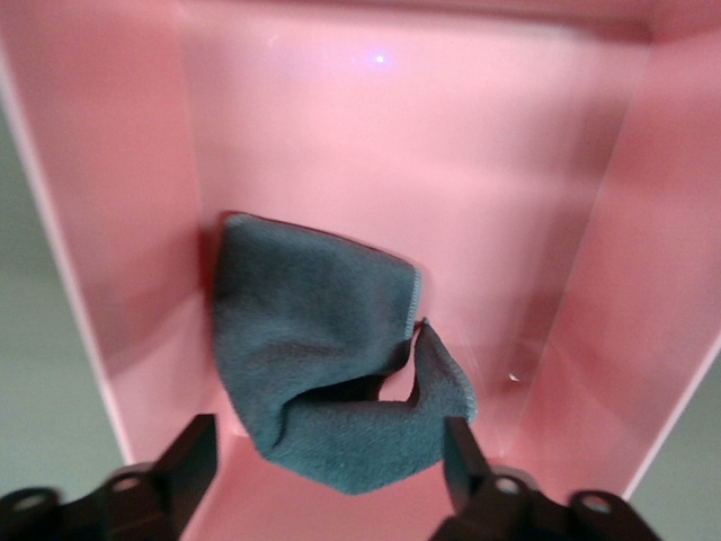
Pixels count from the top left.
[INFO] distance camera to the spot at pixel <165, 495>: 114 mm.
[INFO] distance camera to the spot at pixel <265, 513>: 295 mm.
[INFO] distance camera to the spot at pixel <43, 111>: 137 mm.
[INFO] distance camera to the spot at pixel <701, 441>: 324 mm.
[INFO] distance camera to the spot at pixel <497, 62>: 206 mm.
